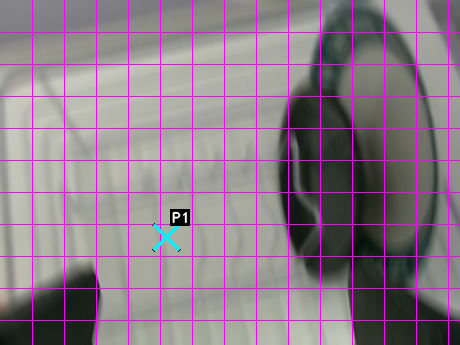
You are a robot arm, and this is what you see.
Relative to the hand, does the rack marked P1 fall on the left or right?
left

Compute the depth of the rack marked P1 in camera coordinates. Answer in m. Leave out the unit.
0.461

